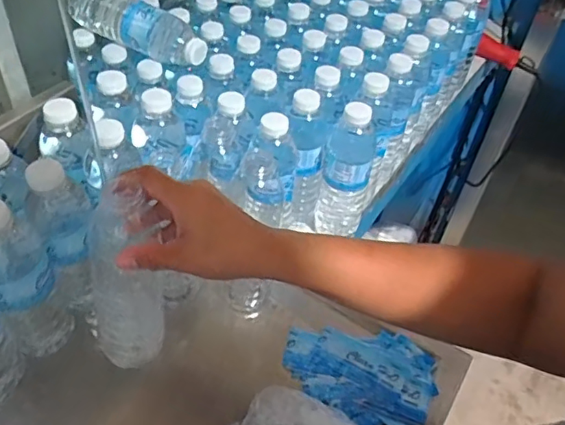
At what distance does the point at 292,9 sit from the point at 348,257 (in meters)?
0.487

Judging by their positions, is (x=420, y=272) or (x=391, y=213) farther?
(x=391, y=213)

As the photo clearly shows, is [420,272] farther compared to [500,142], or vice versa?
[500,142]

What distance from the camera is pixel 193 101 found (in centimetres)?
63.6

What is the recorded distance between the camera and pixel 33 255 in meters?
0.456

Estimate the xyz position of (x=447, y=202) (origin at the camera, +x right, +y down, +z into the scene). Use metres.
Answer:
(0.478, -0.031, 1.577)

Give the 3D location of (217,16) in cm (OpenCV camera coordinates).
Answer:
(-9.9, -29.8, 79.2)

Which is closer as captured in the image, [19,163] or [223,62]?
[19,163]

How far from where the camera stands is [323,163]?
2.189 ft

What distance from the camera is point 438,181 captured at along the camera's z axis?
5.086 feet

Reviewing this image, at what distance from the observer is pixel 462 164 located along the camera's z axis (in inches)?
57.79

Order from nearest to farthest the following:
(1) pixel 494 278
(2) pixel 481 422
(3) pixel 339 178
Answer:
(1) pixel 494 278, (3) pixel 339 178, (2) pixel 481 422

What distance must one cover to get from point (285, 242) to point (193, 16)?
527mm

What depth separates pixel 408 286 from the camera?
42.0 cm

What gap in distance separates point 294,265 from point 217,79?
1.121ft

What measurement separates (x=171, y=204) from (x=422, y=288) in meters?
0.204

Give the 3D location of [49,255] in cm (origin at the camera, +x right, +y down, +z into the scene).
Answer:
(-22.2, 4.1, 49.6)

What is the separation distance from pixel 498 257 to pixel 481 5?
2.080 ft

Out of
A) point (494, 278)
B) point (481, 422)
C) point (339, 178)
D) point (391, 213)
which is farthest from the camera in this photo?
point (391, 213)

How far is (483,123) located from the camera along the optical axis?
4.570 feet

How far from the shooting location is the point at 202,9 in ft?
2.564

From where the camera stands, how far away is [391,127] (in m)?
0.731

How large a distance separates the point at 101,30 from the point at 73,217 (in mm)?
311
